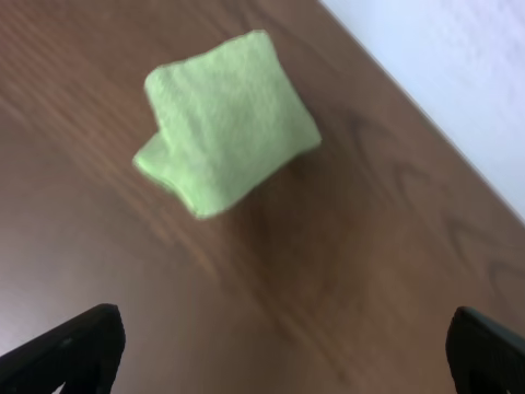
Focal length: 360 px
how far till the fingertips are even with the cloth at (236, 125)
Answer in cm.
27.2 cm
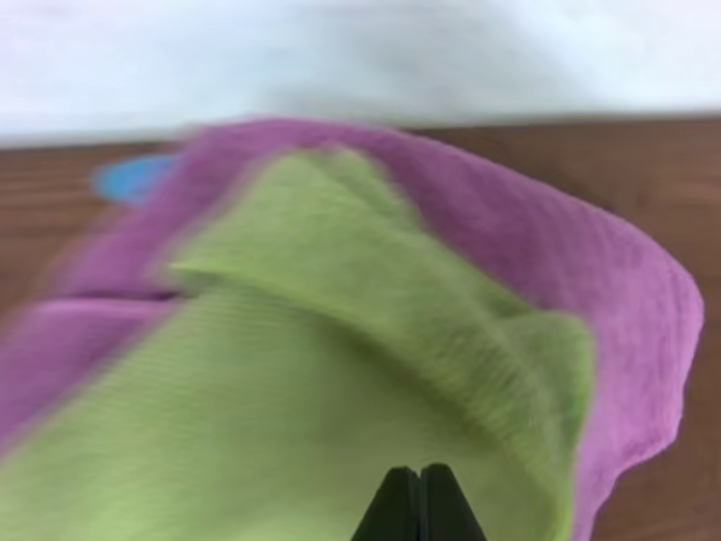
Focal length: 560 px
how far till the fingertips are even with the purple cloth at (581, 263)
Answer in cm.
12.8 cm
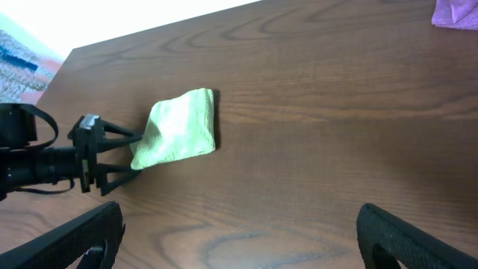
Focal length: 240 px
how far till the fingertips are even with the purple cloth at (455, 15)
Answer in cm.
31.3 cm
